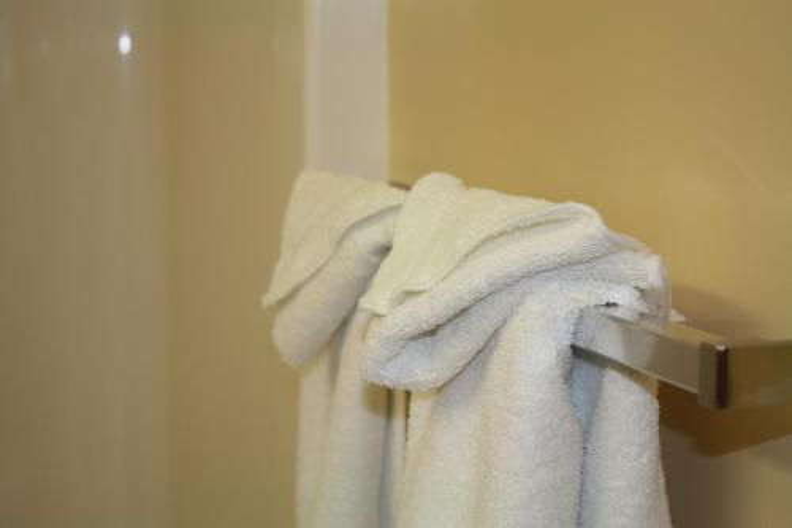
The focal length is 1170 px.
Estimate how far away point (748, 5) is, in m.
0.920
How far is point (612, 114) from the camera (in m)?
1.056
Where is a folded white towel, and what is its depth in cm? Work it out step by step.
Pixel: (335, 329)
Opposite edges: (328, 173), (344, 525)
Size in pixels = sqrt((344 - 328)**2 + (525 - 173)**2) = 352 px
Actual size ~ 36.0 cm
Distance = focal length * actual size / size in pixels = 1170 * 36.0 / 352 = 119.7 cm
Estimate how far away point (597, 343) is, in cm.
86.6
